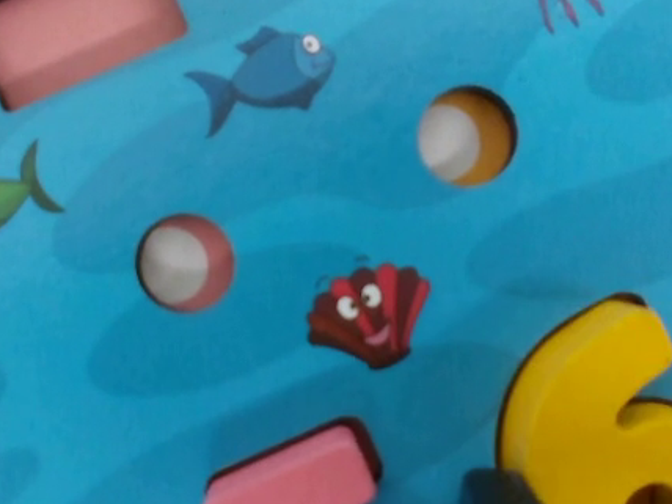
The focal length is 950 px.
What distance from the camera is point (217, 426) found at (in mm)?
119

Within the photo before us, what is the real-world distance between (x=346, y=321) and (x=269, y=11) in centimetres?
3.9

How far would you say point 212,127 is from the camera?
11.9cm

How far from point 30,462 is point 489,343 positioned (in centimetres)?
5.9

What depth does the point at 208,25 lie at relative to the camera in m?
0.119

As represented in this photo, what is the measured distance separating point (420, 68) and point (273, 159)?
21 millimetres

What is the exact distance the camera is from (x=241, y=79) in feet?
0.391

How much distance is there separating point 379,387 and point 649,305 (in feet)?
0.118

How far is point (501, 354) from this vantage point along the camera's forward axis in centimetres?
12.2

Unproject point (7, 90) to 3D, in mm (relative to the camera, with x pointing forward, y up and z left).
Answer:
(119, 20, 41)

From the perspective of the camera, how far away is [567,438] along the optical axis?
11.7cm

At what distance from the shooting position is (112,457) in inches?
4.63

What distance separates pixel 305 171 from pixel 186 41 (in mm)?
22

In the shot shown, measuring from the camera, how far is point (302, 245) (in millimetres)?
120

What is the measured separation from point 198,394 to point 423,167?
0.132 feet

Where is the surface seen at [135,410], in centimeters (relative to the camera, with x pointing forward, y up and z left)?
(11.8, -2.0, 2.5)

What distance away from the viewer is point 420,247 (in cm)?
12.1

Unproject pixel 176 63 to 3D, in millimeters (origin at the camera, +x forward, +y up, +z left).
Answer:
(118, 23, 20)
